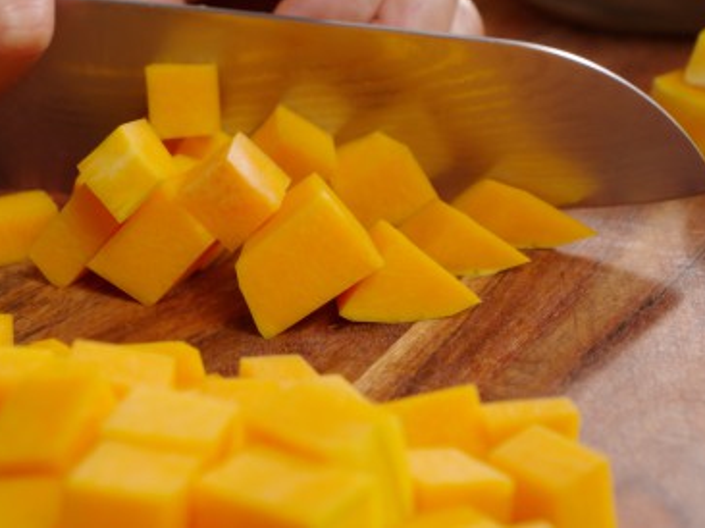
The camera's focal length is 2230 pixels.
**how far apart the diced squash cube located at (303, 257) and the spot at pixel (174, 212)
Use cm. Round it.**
About 3 cm, straight-line.

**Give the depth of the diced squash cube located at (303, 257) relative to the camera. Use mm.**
That's 455 mm.

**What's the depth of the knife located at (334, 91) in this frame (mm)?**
That's 495 mm.

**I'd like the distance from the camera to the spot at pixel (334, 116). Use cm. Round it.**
Somewhere near 50 cm.

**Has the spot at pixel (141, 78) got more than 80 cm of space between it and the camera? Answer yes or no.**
No.

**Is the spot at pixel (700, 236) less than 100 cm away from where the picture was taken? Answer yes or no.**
Yes.

